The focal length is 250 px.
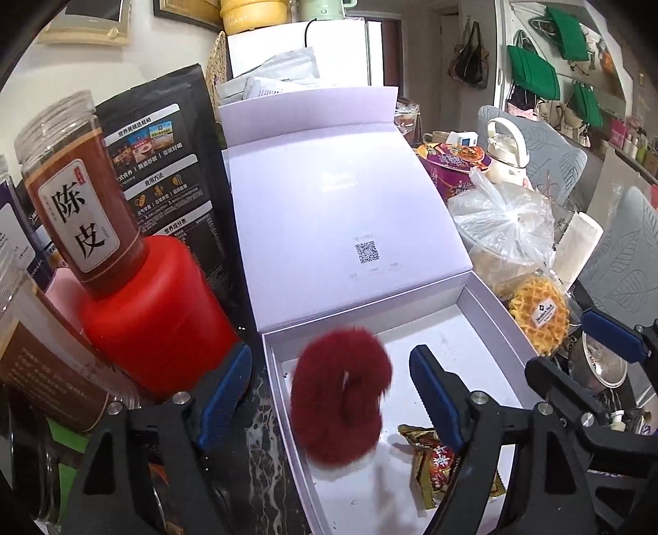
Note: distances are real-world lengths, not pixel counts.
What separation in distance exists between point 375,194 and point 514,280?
0.598 ft

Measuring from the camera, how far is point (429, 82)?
2114 millimetres

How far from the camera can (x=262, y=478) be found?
163 mm

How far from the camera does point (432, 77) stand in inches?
79.30

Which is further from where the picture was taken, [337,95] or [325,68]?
[325,68]

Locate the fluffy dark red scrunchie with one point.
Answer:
(339, 397)

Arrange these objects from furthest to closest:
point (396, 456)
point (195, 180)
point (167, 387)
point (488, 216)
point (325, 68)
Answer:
point (325, 68), point (488, 216), point (195, 180), point (396, 456), point (167, 387)

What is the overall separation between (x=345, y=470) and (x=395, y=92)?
41.4cm

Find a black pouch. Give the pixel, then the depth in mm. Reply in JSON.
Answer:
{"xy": [164, 164], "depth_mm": 169}

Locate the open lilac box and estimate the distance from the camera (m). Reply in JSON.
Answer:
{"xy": [489, 317], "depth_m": 0.221}

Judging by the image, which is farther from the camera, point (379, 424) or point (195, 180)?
point (195, 180)

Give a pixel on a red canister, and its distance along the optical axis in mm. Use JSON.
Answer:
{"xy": [151, 317], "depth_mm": 116}

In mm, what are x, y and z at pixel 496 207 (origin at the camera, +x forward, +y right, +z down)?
(240, 199, -84)

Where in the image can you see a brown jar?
(78,189)

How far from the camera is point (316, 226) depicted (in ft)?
0.763

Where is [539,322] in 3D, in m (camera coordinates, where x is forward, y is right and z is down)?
(0.197, 0.227, 0.046)

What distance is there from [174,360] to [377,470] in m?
0.177

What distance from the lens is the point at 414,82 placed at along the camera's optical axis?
240.3 cm

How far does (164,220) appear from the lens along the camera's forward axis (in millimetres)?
188

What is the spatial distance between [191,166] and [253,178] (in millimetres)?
75

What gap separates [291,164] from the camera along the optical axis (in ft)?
0.832

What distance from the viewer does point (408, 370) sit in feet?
0.738
